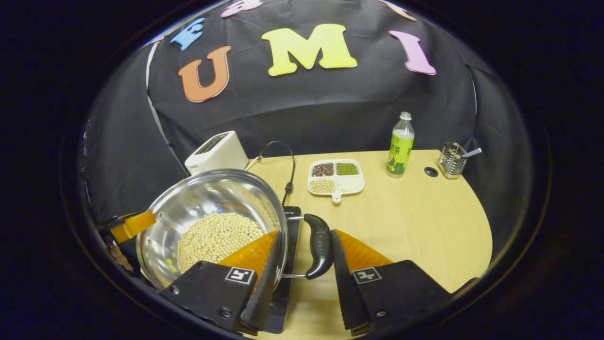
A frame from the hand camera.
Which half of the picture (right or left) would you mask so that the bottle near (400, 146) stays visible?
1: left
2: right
1
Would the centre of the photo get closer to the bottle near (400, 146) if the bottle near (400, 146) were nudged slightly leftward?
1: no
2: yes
2
